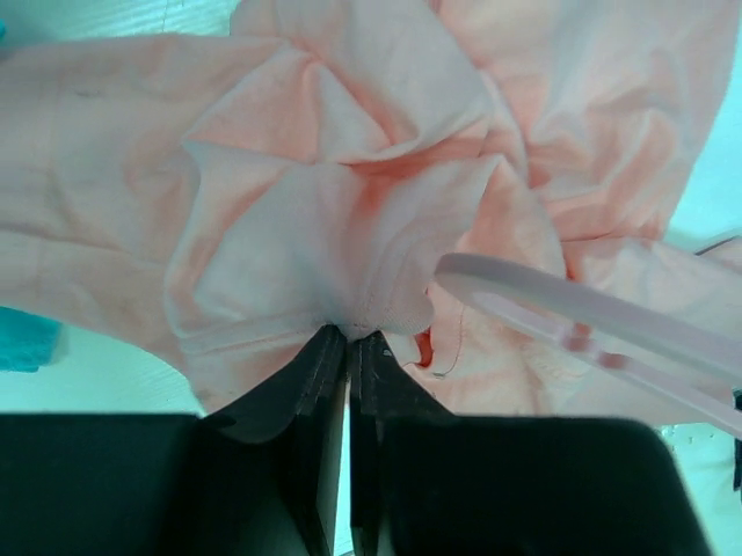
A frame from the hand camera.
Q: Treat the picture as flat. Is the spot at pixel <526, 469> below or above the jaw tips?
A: Below.
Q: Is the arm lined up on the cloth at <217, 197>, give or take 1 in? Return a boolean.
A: False
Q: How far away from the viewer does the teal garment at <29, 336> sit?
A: 9.5 in.
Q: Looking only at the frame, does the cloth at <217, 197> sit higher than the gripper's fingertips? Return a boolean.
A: True.
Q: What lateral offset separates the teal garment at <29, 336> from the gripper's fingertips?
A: Left: 7.0 in.
